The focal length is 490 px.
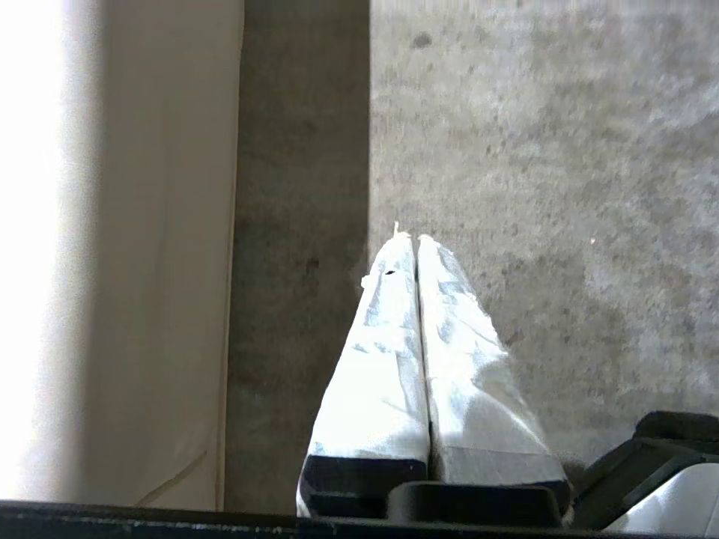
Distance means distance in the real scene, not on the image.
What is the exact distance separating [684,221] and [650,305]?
11.6 cm

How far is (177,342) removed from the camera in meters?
0.314

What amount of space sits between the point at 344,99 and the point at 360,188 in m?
0.122

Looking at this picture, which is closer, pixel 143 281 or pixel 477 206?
pixel 143 281

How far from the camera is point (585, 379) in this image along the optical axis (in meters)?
0.587

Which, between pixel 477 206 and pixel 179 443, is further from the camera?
pixel 477 206

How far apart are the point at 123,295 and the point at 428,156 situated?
18.36 inches

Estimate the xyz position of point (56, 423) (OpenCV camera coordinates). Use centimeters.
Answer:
(-12.4, 6.3, 19.7)

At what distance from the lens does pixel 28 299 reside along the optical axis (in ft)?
0.641

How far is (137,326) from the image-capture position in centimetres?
25.3

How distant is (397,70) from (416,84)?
1.24 inches

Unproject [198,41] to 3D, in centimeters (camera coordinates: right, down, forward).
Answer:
(-11.6, -16.5, 35.4)

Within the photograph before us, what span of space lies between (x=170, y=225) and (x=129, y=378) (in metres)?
0.097

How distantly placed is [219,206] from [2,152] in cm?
22.4

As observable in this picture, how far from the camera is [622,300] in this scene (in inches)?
23.41

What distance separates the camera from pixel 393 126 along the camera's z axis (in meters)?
0.632

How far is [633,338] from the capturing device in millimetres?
589

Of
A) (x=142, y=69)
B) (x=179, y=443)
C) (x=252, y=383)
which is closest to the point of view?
(x=142, y=69)

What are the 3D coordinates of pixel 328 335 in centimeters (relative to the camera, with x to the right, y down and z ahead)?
(-3.9, 8.2, 60.5)

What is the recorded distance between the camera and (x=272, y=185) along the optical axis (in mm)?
628

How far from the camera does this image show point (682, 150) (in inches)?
24.06

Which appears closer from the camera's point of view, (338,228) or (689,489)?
(689,489)

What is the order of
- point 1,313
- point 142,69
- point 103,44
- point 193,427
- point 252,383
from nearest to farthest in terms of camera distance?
1. point 1,313
2. point 103,44
3. point 142,69
4. point 193,427
5. point 252,383
